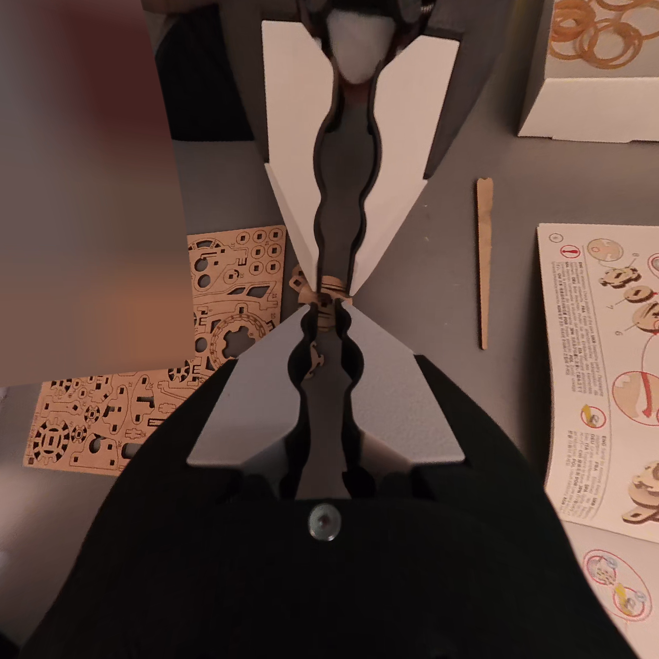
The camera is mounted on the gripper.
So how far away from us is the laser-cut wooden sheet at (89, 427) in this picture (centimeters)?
18.3 cm
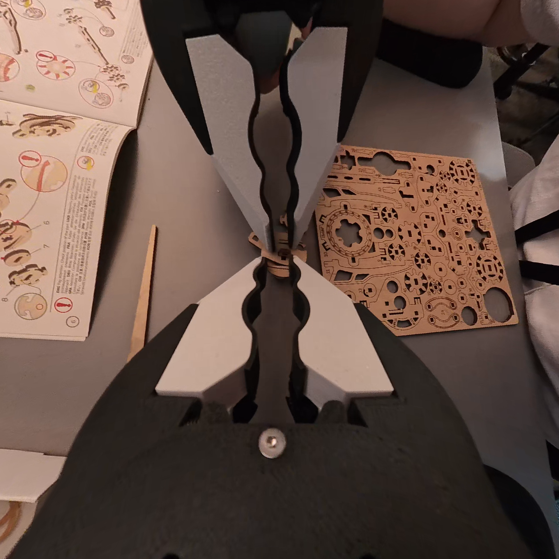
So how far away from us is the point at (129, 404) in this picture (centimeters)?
6.1 cm
